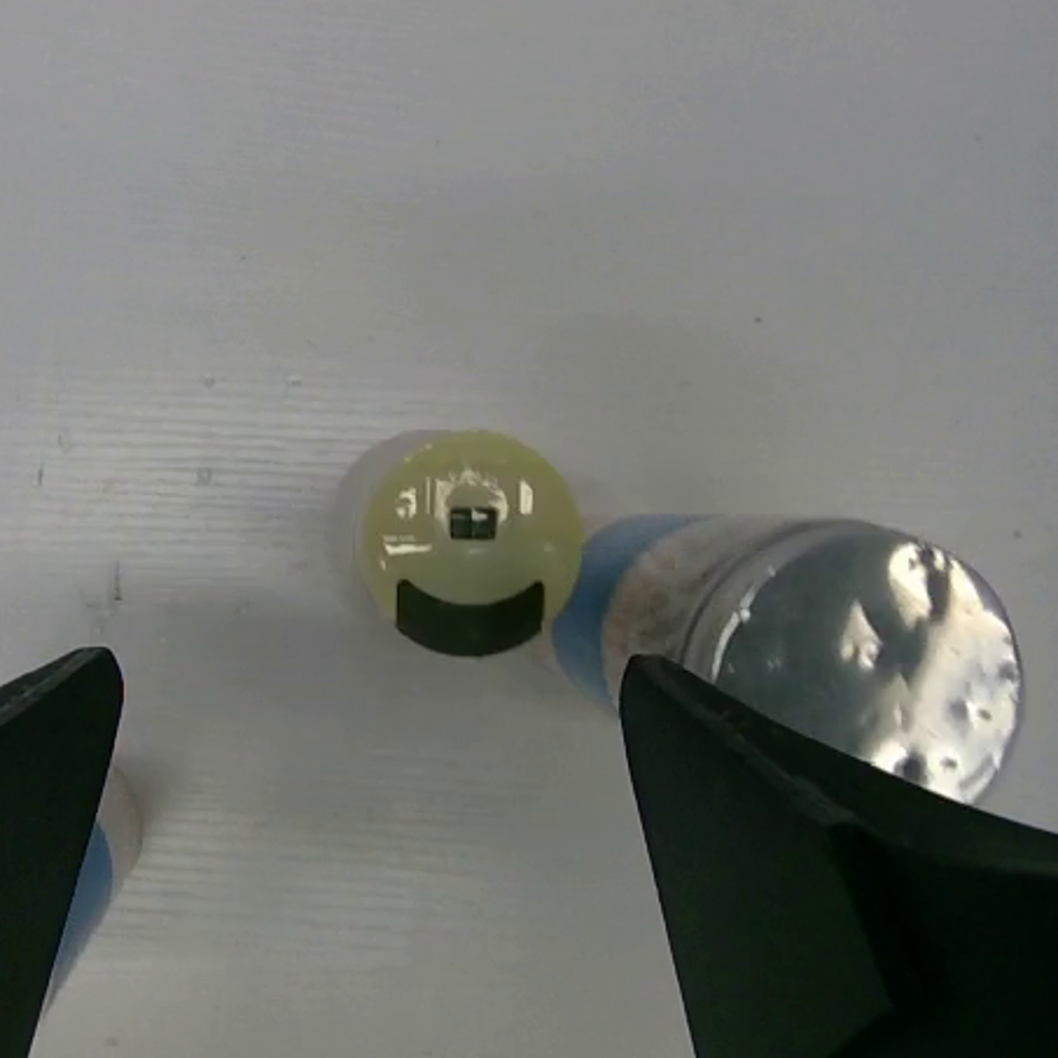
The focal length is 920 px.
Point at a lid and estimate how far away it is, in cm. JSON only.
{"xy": [472, 533], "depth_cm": 18.6}
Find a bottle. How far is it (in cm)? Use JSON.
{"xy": [851, 631], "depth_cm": 15.0}
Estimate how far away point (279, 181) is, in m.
0.282
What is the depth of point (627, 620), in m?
0.194
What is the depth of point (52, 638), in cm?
28.4
